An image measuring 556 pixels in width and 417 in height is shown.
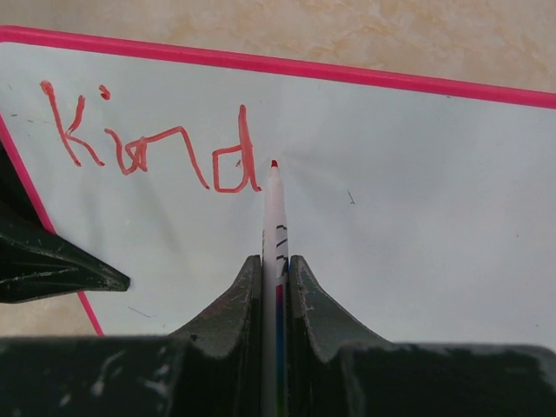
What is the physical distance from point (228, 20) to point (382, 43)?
0.17m

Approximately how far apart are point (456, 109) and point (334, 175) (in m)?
0.07

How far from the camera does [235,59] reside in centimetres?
16.1

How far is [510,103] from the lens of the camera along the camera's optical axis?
16.5cm

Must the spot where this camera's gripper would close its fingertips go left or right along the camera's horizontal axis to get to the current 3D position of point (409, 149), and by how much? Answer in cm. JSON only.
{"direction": "right", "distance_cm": 6.4}

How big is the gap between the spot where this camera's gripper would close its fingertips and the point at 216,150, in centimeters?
7.3

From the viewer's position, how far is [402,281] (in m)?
0.25

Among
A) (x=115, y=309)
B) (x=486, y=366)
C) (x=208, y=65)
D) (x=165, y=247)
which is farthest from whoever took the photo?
(x=115, y=309)

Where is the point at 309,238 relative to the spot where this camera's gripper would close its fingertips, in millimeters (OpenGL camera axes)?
(19, 3, -81)

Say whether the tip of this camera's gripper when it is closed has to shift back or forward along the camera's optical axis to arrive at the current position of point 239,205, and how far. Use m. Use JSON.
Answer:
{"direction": "forward", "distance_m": 0.066}

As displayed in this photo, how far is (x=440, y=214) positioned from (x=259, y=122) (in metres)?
0.11

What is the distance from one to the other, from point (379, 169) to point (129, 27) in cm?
34.7

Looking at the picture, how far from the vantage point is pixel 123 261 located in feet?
0.84

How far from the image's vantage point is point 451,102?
16.7 centimetres

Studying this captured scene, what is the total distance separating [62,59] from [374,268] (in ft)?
0.67

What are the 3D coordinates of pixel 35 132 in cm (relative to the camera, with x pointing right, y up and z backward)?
(-12.2, 3.8, -19.1)

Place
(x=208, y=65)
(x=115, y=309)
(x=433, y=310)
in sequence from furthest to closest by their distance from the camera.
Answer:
(x=115, y=309)
(x=433, y=310)
(x=208, y=65)

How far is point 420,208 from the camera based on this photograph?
20.8 centimetres

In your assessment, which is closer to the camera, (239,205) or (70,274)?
(239,205)

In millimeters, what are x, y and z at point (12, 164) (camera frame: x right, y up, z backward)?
(-143, 24, -205)

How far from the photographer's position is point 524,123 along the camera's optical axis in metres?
0.17

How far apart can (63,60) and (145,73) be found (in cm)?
3.5

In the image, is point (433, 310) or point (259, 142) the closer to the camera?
point (259, 142)

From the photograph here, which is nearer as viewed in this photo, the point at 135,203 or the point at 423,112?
the point at 423,112

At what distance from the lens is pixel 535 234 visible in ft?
0.71

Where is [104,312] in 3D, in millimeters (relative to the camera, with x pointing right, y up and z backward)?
(-139, -83, -303)

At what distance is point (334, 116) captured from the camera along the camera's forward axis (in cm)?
17.5
